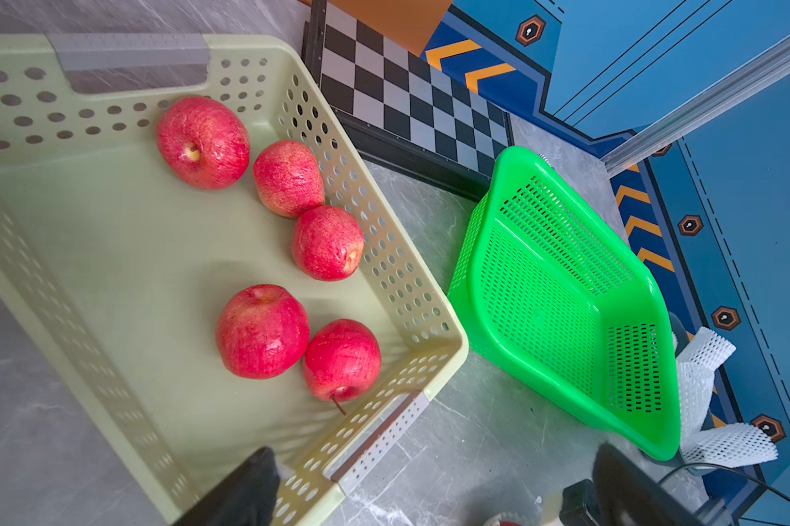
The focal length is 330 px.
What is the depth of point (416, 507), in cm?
29.7
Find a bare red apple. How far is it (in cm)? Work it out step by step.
Pixel: (203, 142)
Edges: (173, 170), (236, 115)
Size in pixels = sqrt((236 - 173)^2 + (170 - 115)^2) = 84 px
Actual size ≈ 6.0 cm
Distance = focal length * actual size / size in pixels = 330 * 6.0 / 84 = 23.6 cm
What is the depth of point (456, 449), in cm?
33.8
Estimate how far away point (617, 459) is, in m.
0.09
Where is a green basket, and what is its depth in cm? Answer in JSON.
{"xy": [556, 299], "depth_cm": 51.7}
